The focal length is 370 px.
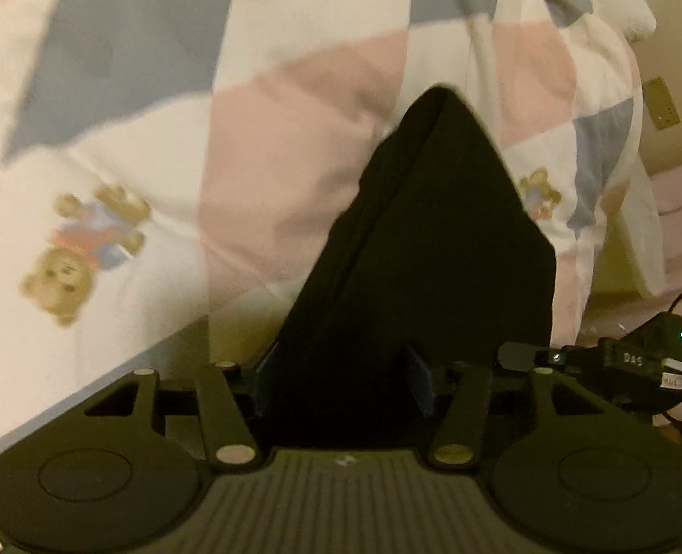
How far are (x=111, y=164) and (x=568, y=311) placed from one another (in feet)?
1.184

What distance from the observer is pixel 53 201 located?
0.425ft

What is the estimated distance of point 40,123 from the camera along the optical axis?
5.11 inches

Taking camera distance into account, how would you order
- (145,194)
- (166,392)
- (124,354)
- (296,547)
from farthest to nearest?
(145,194) > (124,354) > (166,392) > (296,547)

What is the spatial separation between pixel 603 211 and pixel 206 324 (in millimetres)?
431

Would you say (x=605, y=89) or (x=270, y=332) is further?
(x=605, y=89)

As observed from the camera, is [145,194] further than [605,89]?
No

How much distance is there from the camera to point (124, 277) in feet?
0.467

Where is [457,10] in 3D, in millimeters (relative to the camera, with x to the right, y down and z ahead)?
(83, -189, 206)

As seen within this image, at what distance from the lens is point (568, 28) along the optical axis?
29.1 cm

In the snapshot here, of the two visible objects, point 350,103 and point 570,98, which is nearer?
point 350,103

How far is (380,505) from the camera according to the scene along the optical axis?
5.0cm

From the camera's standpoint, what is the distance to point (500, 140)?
263 mm

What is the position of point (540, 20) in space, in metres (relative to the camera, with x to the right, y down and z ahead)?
(0.201, -0.255, 0.267)

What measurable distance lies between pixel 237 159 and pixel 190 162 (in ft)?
0.080

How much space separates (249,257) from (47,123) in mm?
132

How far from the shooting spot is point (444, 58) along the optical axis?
0.700 feet

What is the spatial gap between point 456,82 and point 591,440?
0.783ft

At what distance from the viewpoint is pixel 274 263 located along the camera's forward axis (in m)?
0.183

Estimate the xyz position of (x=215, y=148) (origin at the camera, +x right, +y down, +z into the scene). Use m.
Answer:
(-0.064, -0.065, 0.173)

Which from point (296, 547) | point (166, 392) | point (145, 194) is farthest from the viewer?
point (145, 194)

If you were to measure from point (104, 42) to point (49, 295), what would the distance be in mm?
138

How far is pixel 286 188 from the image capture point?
189 mm
